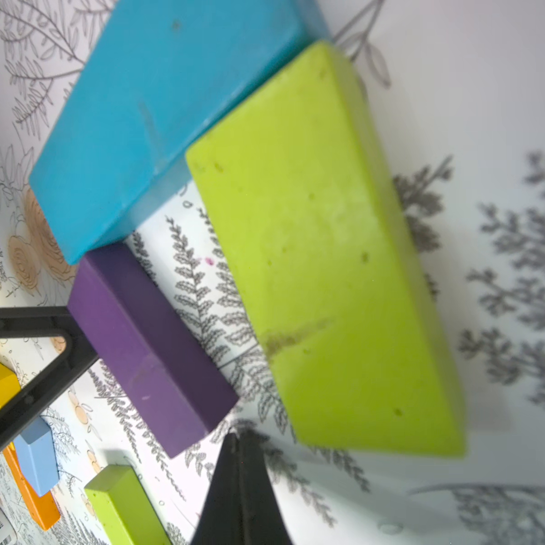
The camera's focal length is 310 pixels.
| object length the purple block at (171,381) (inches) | 2.3 |
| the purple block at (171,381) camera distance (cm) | 8.4 |
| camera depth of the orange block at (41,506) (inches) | 10.3 |
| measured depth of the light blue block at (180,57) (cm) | 5.3 |
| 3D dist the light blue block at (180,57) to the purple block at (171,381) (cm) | 7.0 |
